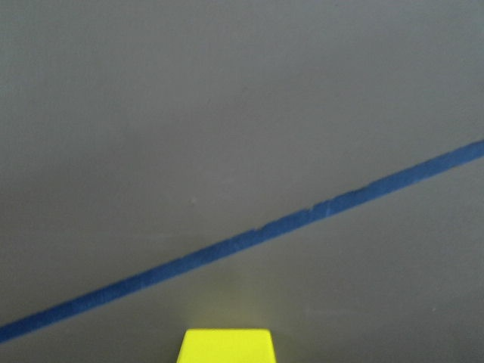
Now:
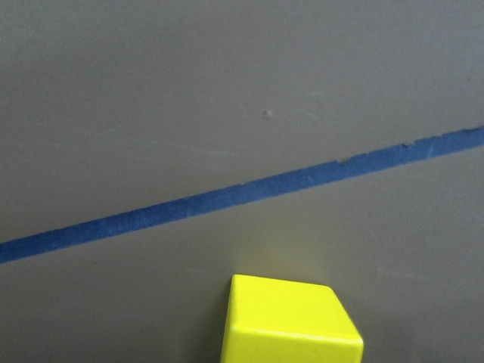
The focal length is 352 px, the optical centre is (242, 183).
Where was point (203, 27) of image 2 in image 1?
[132, 142]
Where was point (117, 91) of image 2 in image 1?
[73, 199]
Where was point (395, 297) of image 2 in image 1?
[322, 331]
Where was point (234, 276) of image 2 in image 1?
[187, 331]
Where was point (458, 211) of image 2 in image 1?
[360, 255]
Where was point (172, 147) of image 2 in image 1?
[121, 235]
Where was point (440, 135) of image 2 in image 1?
[333, 198]
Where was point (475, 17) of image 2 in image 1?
[343, 104]
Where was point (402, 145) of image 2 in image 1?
[304, 210]
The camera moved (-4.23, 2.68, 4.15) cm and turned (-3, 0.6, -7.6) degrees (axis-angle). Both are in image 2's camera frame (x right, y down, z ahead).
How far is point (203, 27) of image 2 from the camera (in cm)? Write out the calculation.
Same point in image 1: (132, 142)
Lens distortion: small
Without the rotation = (132, 142) rotated by (3, -0.6, 7.6) degrees = (135, 108)
Parallax in y = 108 - 27 = 81 px
Pixels from centre = 108 - 183 = -75 px
Depth = (focal length * move down - pixels from centre * move ahead) / parallax = (352 * 2.68 - (-75) * 4.15) / 81 = (943.36 - (-311.25)) / 81 = 1254.61 / 81 = 15.5 cm
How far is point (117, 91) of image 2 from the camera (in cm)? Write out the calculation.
Same point in image 1: (73, 199)
Lens distortion: small
Without the rotation = (73, 199) rotated by (3, -0.6, 7.6) degrees = (69, 158)
Parallax in y = 158 - 91 = 67 px
Pixels from centre = 158 - 183 = -25 px
Depth = (focal length * move down - pixels from centre * move ahead) / parallax = (352 * 2.68 - (-25) * 4.15) / 67 = (943.36 - (-103.75)) / 67 = 1047.11 / 67 = 15.6 cm
